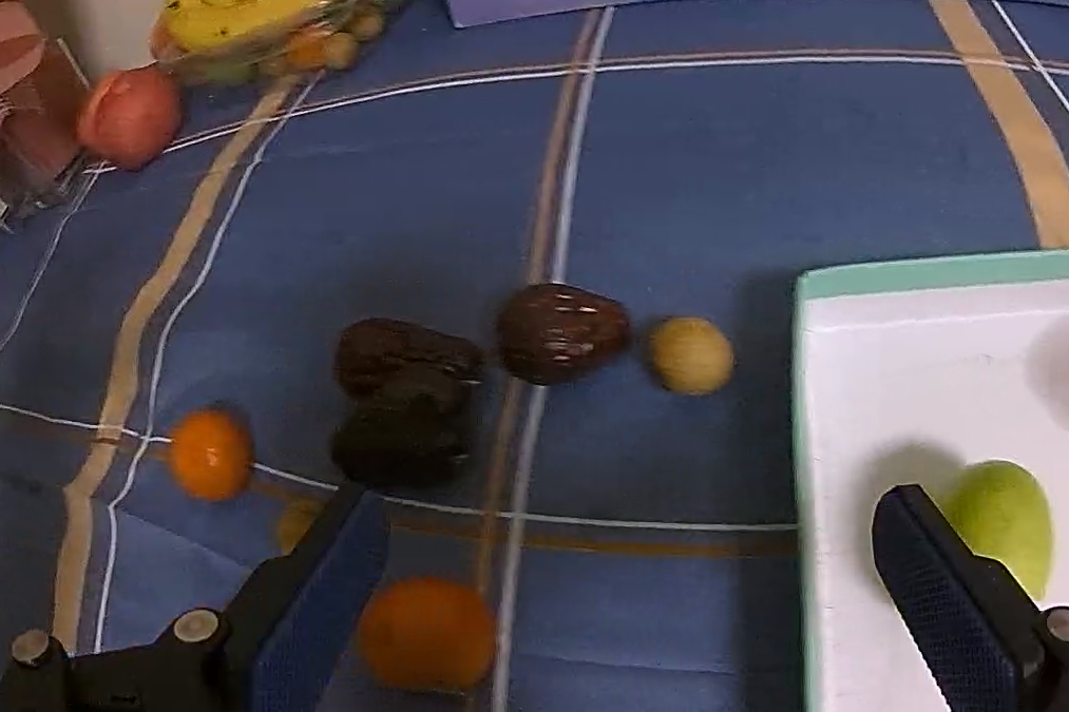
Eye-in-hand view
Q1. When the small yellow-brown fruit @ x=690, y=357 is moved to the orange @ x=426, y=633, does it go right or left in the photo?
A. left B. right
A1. A.

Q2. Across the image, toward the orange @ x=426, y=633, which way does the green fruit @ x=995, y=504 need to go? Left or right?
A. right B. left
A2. B.

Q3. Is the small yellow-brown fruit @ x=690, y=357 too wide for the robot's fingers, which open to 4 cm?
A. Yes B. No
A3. B.

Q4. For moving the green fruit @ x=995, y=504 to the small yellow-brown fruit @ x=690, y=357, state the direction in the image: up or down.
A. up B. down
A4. A.

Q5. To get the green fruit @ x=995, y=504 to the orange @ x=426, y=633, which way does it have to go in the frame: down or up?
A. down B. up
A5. A.

